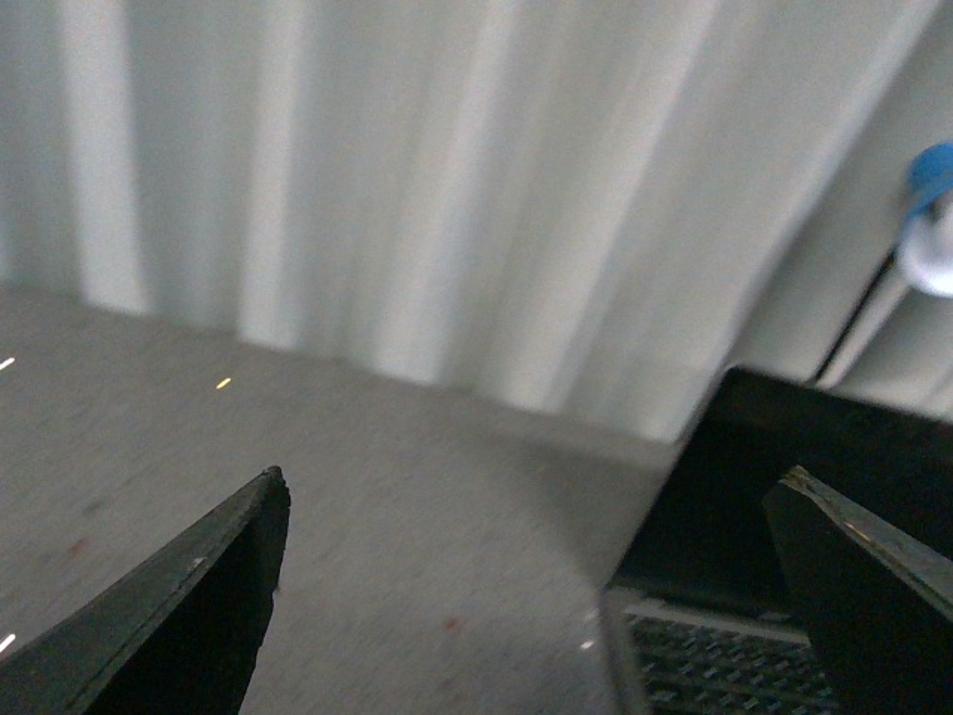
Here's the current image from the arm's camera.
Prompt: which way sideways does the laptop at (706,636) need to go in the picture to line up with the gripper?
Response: Left

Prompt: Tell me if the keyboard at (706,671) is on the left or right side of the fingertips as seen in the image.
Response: Right

